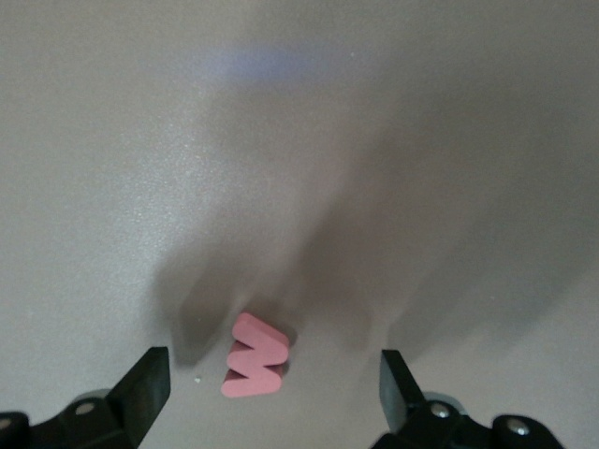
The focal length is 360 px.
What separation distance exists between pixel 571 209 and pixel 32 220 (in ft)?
0.698

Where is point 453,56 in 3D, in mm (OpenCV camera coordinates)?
(54, -60, 127)

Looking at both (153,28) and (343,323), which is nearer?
(153,28)

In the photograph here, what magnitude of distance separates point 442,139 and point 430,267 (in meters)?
0.050

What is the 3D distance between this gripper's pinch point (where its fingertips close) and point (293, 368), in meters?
0.010

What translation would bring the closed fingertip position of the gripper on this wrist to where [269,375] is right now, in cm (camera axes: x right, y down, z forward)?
(-0.3, 0.2, -1.4)

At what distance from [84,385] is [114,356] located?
2.2 centimetres

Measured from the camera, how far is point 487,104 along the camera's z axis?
13.1cm

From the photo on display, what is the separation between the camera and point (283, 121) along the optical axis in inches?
5.24

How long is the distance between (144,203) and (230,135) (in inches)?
1.71

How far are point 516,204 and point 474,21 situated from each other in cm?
6.8

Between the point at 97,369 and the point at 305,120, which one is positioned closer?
the point at 305,120

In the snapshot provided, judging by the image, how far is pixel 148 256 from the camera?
14.6 cm

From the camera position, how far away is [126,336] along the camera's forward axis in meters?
0.155

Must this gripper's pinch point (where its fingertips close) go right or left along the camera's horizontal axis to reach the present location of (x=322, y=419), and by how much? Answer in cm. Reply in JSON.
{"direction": "right", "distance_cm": 2.0}

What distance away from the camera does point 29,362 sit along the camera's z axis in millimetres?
159

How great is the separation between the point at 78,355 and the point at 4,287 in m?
0.042

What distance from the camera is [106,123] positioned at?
0.134 metres

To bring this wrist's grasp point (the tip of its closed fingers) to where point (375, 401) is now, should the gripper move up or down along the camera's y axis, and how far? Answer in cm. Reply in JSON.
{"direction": "down", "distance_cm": 1.9}

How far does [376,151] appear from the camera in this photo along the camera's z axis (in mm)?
135

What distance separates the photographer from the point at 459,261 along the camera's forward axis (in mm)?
145

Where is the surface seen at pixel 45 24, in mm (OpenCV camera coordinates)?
(-90, -71, 127)

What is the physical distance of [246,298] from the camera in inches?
5.91

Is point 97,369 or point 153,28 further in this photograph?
point 97,369

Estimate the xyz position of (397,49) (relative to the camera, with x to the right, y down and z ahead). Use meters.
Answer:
(0.034, -0.062, 0.127)
